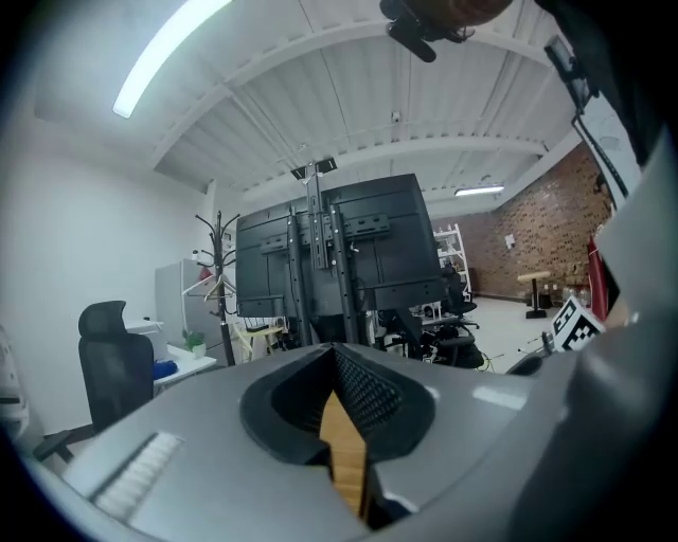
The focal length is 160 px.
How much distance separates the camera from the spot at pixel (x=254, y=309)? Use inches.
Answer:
Looks like 32 inches.
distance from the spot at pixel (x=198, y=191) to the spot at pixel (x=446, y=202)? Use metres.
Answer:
Around 4.73 metres, point to point.
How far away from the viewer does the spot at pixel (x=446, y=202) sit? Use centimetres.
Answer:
About 308 centimetres from the camera.
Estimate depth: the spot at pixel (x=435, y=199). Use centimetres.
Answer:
Maybe 294 centimetres.
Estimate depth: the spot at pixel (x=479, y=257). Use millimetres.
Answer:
The camera is 3239 millimetres from the spot at pixel (x=479, y=257).
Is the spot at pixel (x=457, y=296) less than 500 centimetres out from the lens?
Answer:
yes
